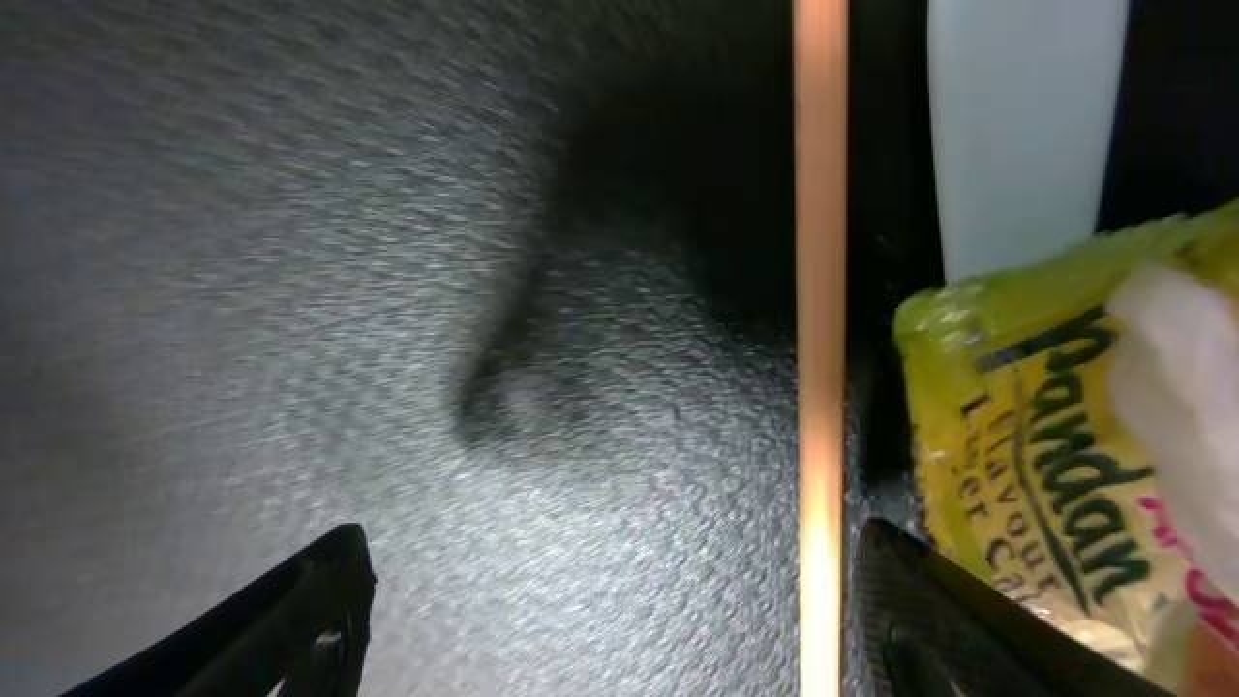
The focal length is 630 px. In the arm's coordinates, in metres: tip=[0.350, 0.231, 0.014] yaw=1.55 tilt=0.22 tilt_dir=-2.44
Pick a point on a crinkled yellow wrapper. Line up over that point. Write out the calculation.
Crinkled yellow wrapper: at (1056, 426)
Spot straight below the gripper: (629, 507)
Gap right in the picture ≈ 0.055 m
Gap up in the picture ≈ 0.029 m
Picture right, in the arm's axes = (cos(yaw), sin(yaw)) = (cos(1.55), sin(1.55)) = (0.021, 1.000)
Picture up, in the arm's axes = (-sin(yaw), cos(yaw)) = (-1.000, 0.021)
Move = gap right × picture right + gap up × picture up = 0.055 × (0.021, 1.000) + 0.029 × (-1.000, 0.021) = (-0.028, 0.056) m
New position = tip + move = (0.350, 0.231) + (-0.028, 0.056) = (0.322, 0.287) m
Length of the move = √((-0.028)² + 0.056²) = 0.063 m
Lined up already (within 0.02 m)? 0.063 ≥ 0.02, so no
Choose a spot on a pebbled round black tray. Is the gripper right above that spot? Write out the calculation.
Pebbled round black tray: at (271, 231)
Spot straight below the gripper: (629, 507)
Gap right in the picture ≈ -0.063 m
Gap up in the picture ≈ 0.049 m
Picture right, in the arm's axes = (cos(yaw), sin(yaw)) = (cos(1.55), sin(1.55)) = (0.021, 1.000)
Picture up, in the arm's axes = (-sin(yaw), cos(yaw)) = (-1.000, 0.021)
Move = gap right × picture right + gap up × picture up = -0.063 × (0.021, 1.000) + 0.049 × (-1.000, 0.021) = (-0.050, -0.062) m
New position = tip + move = (0.350, 0.231) + (-0.050, -0.062) = (0.300, 0.169) m
Length of the move = √((-0.050)² + (-0.062)²) = 0.080 m
Lined up (within 0.02 m)? 0.080 ≥ 0.02, so no
